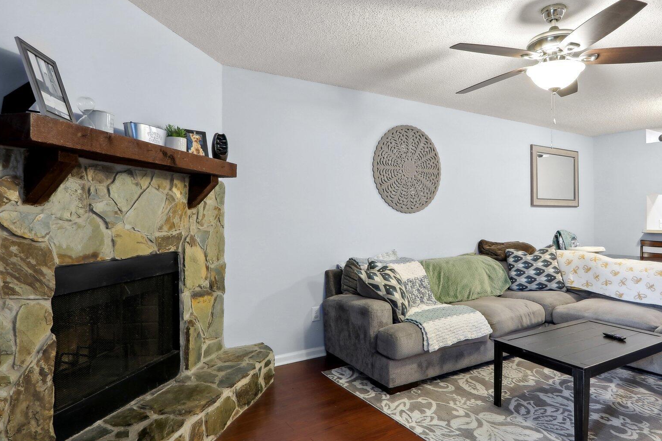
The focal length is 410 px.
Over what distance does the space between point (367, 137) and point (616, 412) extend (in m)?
2.83

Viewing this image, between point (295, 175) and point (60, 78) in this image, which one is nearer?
point (60, 78)

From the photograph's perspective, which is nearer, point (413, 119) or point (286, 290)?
point (286, 290)

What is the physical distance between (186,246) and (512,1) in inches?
95.2

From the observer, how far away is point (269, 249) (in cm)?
341

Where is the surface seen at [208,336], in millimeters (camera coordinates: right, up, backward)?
(-837, -804, -2938)

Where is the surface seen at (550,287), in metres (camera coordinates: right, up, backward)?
(2.26, -0.68, -4.04)

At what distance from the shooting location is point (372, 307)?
2975mm

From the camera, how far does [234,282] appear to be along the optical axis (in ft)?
10.7

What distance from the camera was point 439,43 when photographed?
2.68 meters

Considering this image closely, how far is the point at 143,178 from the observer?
7.81 feet

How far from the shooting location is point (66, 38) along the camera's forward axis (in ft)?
6.49

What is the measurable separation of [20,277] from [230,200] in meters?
1.63

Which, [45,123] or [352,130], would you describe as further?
[352,130]

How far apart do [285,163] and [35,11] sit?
1.91 metres

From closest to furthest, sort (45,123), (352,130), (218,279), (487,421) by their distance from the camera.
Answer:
(45,123)
(487,421)
(218,279)
(352,130)

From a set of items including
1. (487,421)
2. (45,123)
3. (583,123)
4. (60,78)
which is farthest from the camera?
(583,123)

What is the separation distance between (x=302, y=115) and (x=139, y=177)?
160cm

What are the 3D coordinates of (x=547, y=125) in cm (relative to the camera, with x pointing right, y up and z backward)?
(288, 127, -519)

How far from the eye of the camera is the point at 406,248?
163 inches

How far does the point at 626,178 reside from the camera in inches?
218

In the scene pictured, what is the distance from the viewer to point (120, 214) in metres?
2.22

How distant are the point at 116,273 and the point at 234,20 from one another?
1.58m
